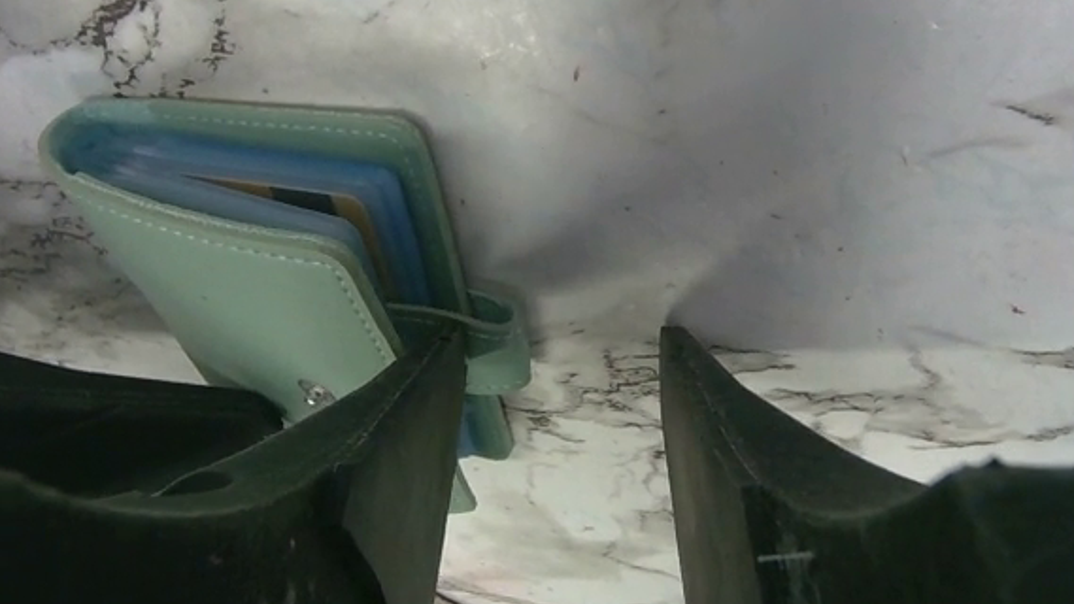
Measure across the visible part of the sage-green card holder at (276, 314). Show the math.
Physical size ≈ 8.0 cm
Edge pixels: (85, 218), (502, 297)
Size in the image = √((502 − 85)² + (297 − 218)²) = 424 px
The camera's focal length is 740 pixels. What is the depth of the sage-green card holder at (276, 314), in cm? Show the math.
Depth = focal length × physical size ÷ size in the image = 740 × 8.0 ÷ 424 = 14.0 cm
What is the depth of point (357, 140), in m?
0.132
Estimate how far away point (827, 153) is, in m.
0.113
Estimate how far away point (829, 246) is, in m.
0.125
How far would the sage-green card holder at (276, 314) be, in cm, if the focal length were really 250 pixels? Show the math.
Depth = focal length × physical size ÷ size in the image = 250 × 8.0 ÷ 424 = 4.7 cm
